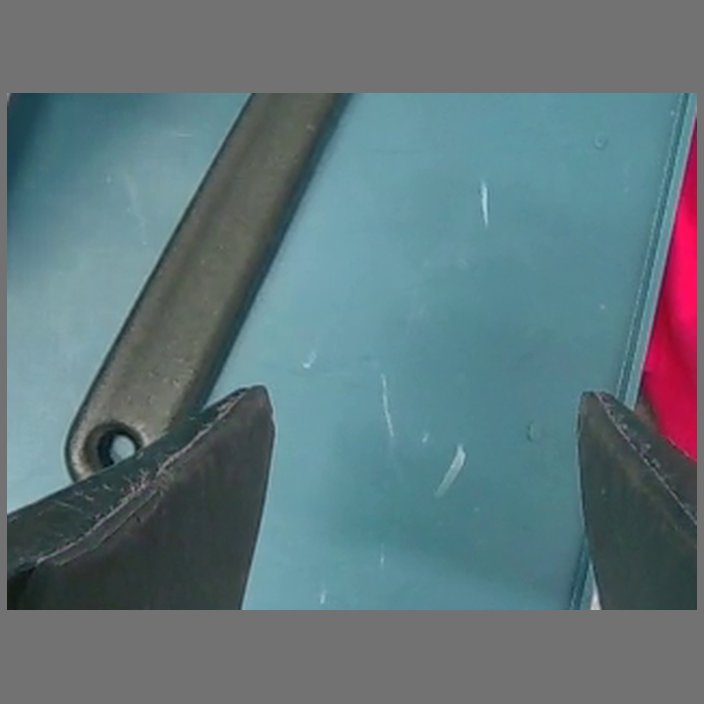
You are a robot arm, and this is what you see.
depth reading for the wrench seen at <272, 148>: 21.4 cm
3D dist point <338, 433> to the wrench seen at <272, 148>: 7.4 cm
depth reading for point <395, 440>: 21.9 cm
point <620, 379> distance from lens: 22.0 cm
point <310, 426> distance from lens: 21.9 cm
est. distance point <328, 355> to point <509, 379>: 4.7 cm
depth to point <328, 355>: 21.9 cm
